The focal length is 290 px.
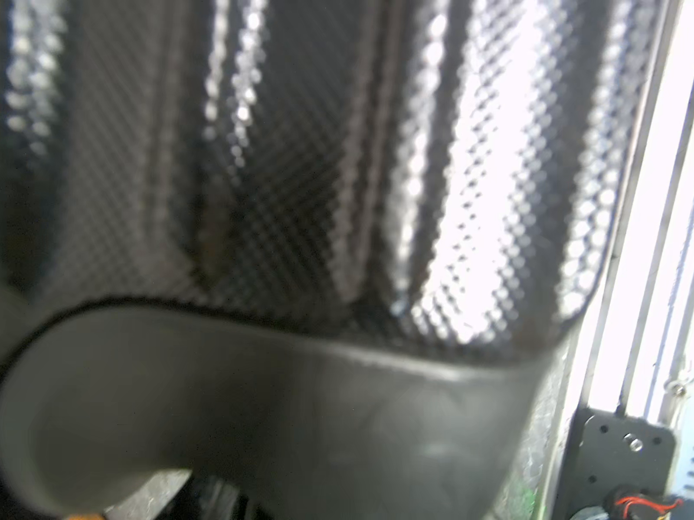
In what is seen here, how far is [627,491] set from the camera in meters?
0.25

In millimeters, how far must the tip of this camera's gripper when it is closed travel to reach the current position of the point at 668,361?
310

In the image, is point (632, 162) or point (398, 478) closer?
point (398, 478)

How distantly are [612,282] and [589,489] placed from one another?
6.25 inches

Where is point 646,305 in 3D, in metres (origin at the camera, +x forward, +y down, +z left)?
(0.253, 0.034, -0.238)

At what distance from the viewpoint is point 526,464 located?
265 mm

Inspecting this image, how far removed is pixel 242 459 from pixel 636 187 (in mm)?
326

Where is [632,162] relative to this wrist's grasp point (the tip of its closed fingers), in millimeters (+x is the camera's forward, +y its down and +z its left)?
(148, -120, -230)

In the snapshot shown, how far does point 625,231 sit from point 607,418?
14.1cm

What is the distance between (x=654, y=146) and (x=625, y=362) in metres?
0.16

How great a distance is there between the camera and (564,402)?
260mm

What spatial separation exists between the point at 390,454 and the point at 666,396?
341 mm

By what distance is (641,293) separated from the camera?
253 mm

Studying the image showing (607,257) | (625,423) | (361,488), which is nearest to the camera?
(361,488)

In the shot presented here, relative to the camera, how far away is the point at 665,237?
24.9 centimetres

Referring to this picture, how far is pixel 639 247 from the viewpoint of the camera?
24.9cm

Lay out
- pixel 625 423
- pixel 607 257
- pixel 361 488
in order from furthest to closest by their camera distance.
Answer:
pixel 625 423 → pixel 607 257 → pixel 361 488

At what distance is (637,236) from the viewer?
249 mm

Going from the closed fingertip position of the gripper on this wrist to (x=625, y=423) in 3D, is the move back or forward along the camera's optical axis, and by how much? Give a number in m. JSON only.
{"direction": "forward", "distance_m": 0.157}

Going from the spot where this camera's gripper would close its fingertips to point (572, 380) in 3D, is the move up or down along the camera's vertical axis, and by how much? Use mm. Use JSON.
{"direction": "down", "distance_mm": 45}

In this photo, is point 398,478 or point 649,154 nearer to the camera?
point 398,478

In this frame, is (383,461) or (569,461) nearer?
(383,461)

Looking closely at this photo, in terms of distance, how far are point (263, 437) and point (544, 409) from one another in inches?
11.68

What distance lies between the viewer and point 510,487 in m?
0.27

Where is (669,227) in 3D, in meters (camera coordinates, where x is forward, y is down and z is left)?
(0.248, -0.024, -0.251)

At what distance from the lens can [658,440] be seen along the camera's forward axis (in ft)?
0.81

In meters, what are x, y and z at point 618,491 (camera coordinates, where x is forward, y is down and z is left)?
(0.252, 0.171, -0.212)
